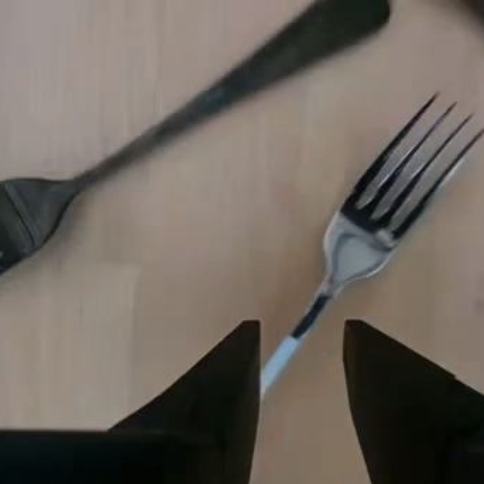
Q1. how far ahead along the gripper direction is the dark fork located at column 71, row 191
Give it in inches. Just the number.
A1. 1.8

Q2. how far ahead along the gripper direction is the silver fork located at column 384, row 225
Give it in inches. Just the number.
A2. 1.5

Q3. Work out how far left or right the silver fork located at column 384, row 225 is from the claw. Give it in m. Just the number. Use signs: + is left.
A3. -0.029

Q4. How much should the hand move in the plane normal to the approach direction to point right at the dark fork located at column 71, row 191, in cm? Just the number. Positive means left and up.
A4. [6.9, 2.7]

